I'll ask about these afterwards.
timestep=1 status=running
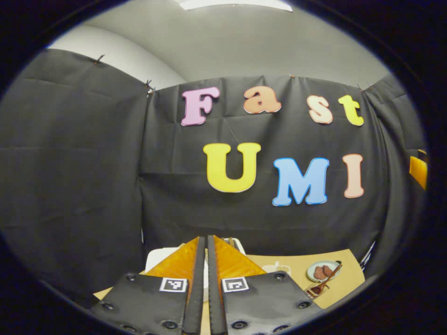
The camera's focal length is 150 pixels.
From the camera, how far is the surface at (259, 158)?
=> Measured from the camera, the surface at (259, 158) is 88.8 centimeters away.
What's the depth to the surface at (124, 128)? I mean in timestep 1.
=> Looking through the camera, the surface at (124, 128) is about 89.9 centimeters away.
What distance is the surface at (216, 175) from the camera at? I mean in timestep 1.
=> The range from the camera to the surface at (216, 175) is 92.1 centimeters.
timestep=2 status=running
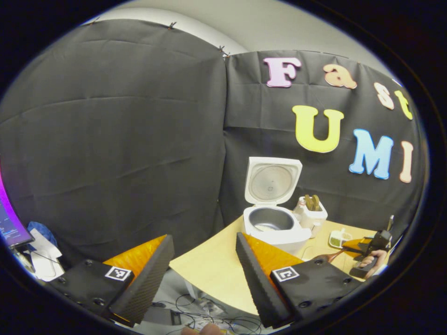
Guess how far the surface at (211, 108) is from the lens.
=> From the viewpoint of this photo, the surface at (211, 108) is 100.7 centimeters away.
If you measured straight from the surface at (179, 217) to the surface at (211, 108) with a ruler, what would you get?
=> distance from the surface at (179, 217) to the surface at (211, 108) is roughly 90.1 centimeters
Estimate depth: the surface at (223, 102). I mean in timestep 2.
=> From the lens, the surface at (223, 102) is about 109.9 centimeters away.
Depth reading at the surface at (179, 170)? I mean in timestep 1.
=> The distance between the camera and the surface at (179, 170) comes out to 97.9 centimeters.
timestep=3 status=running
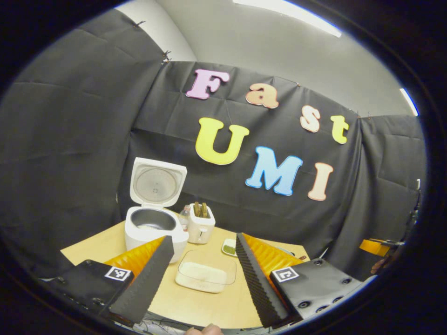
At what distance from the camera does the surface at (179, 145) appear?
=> From the viewpoint of this photo, the surface at (179, 145) is 100.9 centimeters away.
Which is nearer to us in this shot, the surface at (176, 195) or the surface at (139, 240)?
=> Of the surface at (139, 240) and the surface at (176, 195), the one nearer the lens is the surface at (139, 240).
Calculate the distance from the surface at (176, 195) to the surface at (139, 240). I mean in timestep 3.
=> Measured point to point, the surface at (176, 195) and the surface at (139, 240) are 36.3 centimeters apart.
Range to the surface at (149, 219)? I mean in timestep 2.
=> The estimated depth of the surface at (149, 219) from the camera is 73.2 centimeters.
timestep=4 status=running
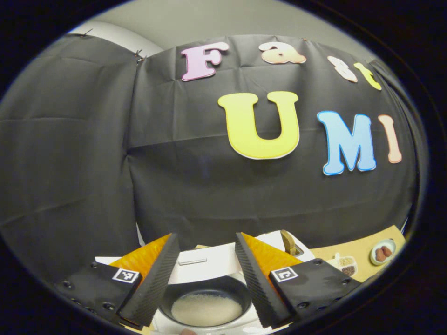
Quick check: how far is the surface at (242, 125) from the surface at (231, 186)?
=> The 3D distance between the surface at (242, 125) and the surface at (231, 186) comes to 28.8 centimeters.
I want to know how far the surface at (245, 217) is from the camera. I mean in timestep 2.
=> The image puts the surface at (245, 217) at a depth of 64.7 centimeters.
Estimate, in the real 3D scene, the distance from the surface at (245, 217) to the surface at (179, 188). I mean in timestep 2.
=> The straight-line distance between the surface at (245, 217) and the surface at (179, 188) is 46.1 centimeters.
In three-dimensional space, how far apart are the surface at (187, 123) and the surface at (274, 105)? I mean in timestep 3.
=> The real-world distance between the surface at (187, 123) and the surface at (274, 105) is approximately 66.4 centimeters.
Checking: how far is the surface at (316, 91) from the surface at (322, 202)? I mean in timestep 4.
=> Straight-line distance, the surface at (316, 91) to the surface at (322, 202): 58.0 centimeters.
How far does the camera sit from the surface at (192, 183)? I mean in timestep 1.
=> The surface at (192, 183) lies at roughly 95.4 centimeters from the camera.
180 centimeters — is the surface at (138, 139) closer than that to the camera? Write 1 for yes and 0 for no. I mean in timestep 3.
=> 1
